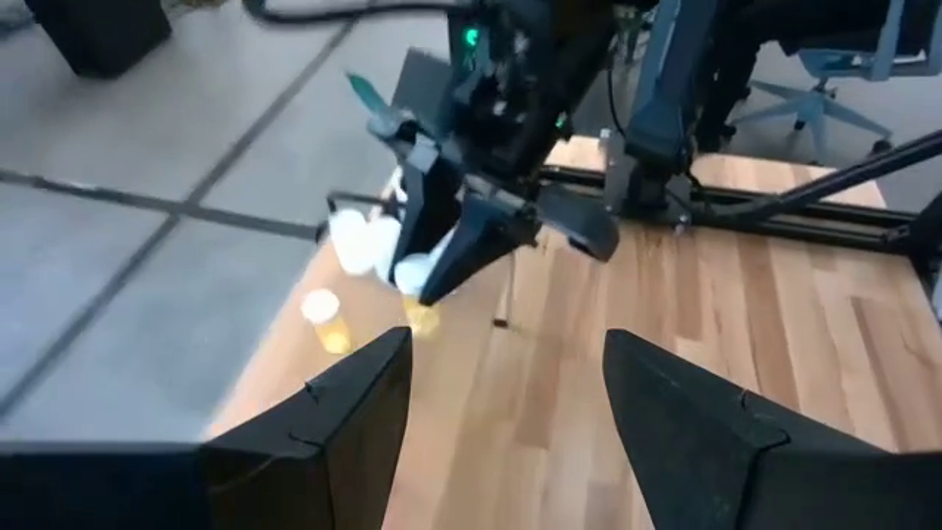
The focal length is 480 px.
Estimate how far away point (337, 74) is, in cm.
274.6
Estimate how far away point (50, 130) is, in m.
2.460
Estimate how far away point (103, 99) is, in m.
2.648
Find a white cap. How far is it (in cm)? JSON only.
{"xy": [321, 302], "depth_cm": 38.1}
